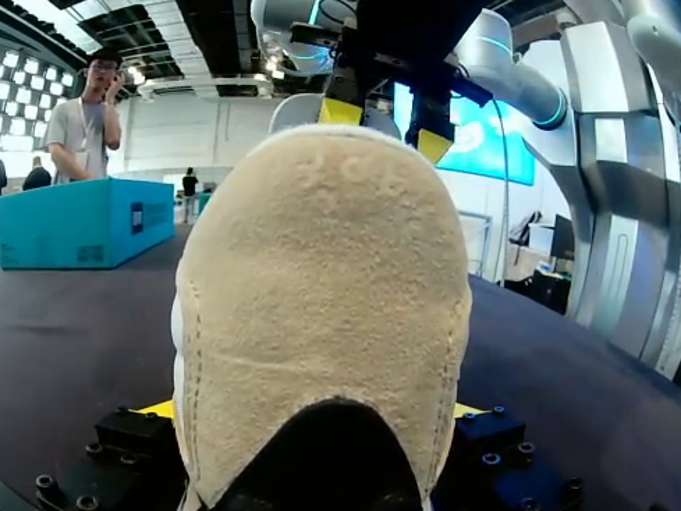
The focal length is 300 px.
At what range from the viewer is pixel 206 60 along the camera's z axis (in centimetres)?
434.3

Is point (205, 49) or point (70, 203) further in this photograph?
point (205, 49)

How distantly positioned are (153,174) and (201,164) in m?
1.096

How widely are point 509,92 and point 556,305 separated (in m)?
2.189

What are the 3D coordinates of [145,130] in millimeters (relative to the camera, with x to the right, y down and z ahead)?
(-4352, -3038, 5256)

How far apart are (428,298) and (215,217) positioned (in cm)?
4.7

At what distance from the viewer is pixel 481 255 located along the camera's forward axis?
3223 millimetres

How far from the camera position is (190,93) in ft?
17.908

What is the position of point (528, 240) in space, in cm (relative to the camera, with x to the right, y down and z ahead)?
(196.3, -20.4, 262.2)

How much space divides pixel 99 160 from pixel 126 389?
1.457 meters

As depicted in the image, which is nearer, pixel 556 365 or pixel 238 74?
pixel 556 365

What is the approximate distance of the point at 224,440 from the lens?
0.155 ft

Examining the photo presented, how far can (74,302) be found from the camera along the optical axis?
21.6 cm

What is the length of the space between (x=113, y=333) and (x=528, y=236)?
3.263m

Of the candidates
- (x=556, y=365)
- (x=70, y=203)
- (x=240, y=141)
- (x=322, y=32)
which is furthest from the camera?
(x=240, y=141)

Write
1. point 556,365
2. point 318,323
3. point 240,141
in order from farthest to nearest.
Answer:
point 240,141, point 556,365, point 318,323

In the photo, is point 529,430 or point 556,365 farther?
point 556,365

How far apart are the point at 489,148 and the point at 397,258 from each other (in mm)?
2028

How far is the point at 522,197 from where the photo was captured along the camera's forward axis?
8.895 ft

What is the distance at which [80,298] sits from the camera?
227 millimetres

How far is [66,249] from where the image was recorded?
31.1cm

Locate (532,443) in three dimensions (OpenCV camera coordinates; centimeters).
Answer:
(11.2, 10.0, 11.3)

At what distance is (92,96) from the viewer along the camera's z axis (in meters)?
0.893
